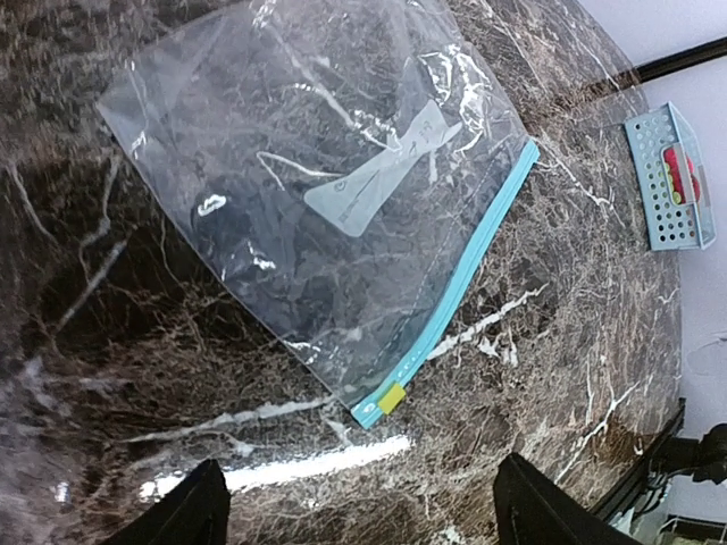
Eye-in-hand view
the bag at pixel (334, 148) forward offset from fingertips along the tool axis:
12.7 cm
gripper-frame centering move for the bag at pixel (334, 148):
Left by 1.2 cm / up by 6.9 cm
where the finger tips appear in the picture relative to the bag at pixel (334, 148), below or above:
Below
